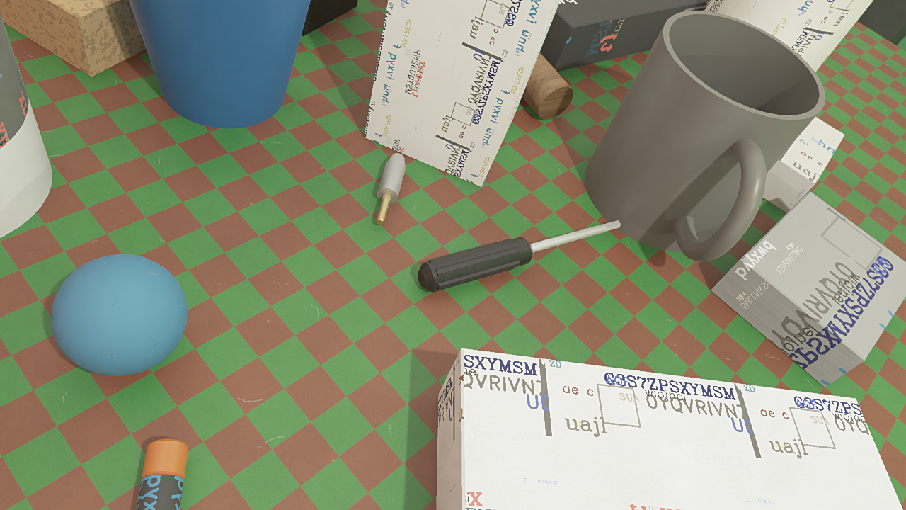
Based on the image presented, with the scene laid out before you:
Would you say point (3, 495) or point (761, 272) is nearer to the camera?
point (3, 495)

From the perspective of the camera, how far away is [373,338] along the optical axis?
271mm

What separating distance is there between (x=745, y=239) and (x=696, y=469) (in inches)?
7.33

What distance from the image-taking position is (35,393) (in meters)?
0.225

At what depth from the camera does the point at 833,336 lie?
0.979ft

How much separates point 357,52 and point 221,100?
0.110 meters

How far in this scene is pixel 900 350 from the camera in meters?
0.343

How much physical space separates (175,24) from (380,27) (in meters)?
0.166

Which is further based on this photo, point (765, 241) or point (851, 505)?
point (765, 241)

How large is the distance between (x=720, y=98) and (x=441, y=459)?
0.623 ft

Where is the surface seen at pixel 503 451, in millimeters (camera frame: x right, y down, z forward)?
(17, 64, 211)

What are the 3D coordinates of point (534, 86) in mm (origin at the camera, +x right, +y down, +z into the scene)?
(48, -99, 379)

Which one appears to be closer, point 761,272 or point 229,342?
point 229,342

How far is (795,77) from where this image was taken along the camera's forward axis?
320mm

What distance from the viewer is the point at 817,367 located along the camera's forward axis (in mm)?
311

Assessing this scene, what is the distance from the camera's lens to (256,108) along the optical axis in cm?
32.1

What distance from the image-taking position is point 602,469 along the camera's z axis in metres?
0.216
